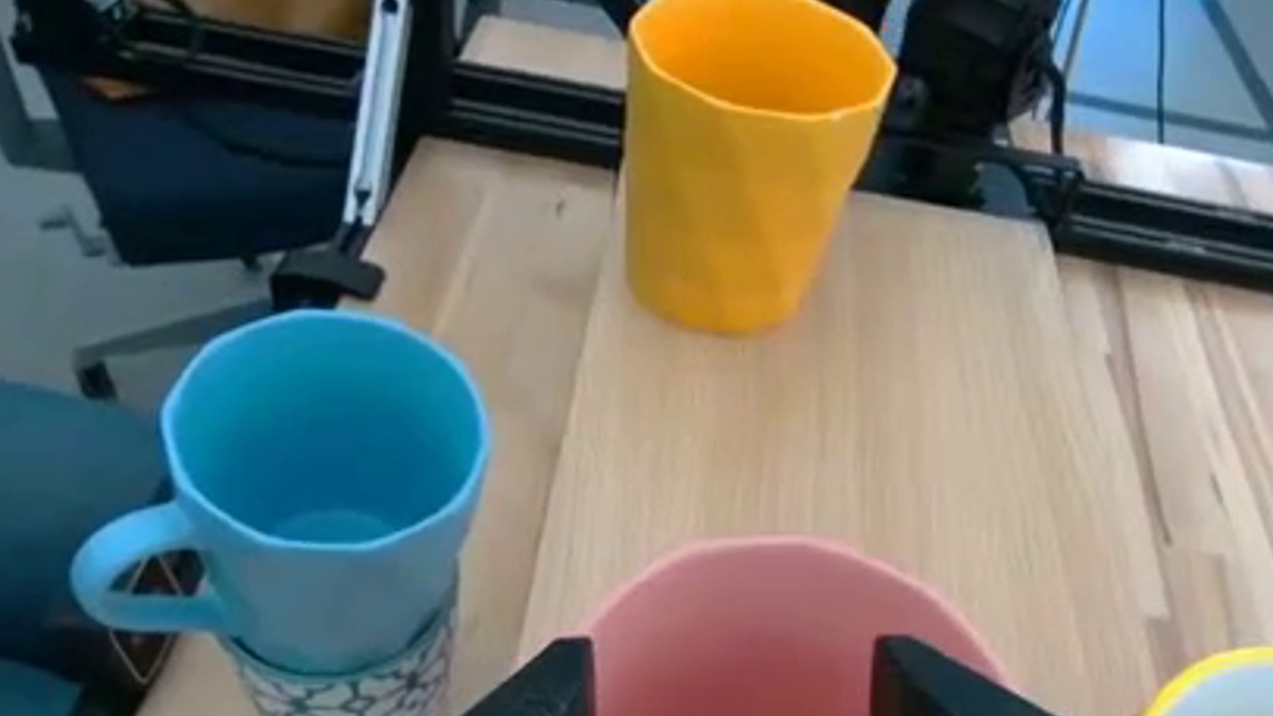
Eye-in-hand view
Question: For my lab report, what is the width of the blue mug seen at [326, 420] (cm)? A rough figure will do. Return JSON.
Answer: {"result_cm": 8}

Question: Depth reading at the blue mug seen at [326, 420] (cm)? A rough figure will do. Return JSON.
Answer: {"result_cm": 33}

